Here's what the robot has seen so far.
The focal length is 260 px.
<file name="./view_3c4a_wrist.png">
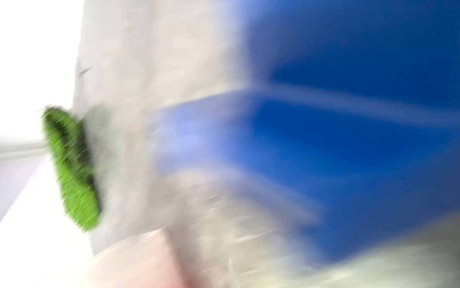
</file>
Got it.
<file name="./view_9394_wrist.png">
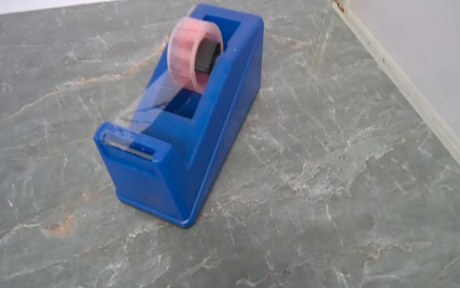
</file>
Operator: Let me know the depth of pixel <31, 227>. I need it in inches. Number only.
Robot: 7.1
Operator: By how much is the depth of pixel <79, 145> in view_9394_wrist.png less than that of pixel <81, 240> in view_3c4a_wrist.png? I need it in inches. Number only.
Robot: 21.5
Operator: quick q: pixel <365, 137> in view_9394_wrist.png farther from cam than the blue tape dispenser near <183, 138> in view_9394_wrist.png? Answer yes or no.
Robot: Yes
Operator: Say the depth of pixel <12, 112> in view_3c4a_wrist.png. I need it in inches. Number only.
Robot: 24.1
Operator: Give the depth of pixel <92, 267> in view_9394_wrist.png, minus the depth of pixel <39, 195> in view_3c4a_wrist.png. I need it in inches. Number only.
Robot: -23.2
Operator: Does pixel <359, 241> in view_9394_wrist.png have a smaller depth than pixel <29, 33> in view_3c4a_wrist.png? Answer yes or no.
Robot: Yes
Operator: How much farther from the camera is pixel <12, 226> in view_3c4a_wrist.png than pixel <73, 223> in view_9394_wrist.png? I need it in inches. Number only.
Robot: 20.5
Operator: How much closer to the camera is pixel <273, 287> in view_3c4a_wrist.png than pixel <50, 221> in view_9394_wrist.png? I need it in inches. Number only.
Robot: 1.8
